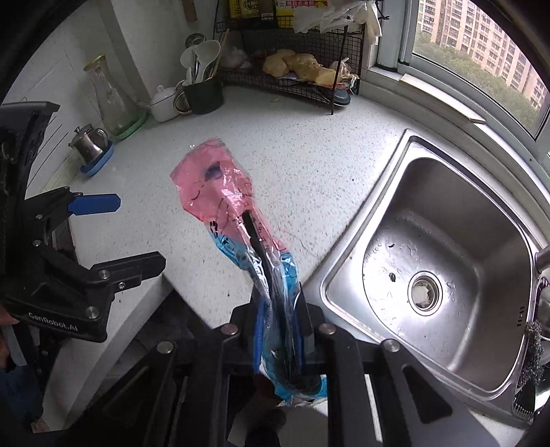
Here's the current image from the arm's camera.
line length the white lidded pot seen at (x=164, y=103) to the point at (x=139, y=168): 17.2 cm
the point at (x=127, y=320) depth estimate: 21.9 cm
estimated depth of the sink seen at (x=446, y=268): 38.2 cm
direct distance the sink seen at (x=446, y=268)–the point at (x=332, y=216): 38.3 cm
the speckled worktop seen at (x=309, y=165) depth estimate: 29.7 cm
the point at (x=139, y=168) distance from viewpoint: 34.6 cm
